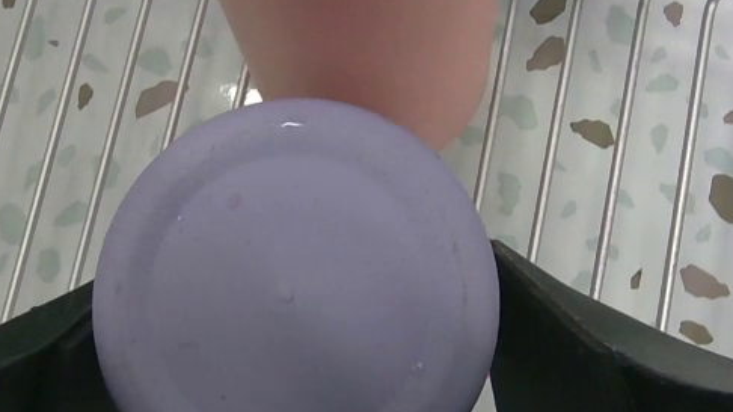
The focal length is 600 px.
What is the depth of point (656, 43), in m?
0.261
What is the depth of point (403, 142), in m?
0.099
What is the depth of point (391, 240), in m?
0.093
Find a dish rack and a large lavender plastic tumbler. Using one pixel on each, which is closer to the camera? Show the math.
Dish rack: pixel (42, 38), depth ~ 28.2 cm
Large lavender plastic tumbler: pixel (297, 278), depth ~ 9.1 cm
Compare the depths: 9.1 < 28.2
Closer: large lavender plastic tumbler
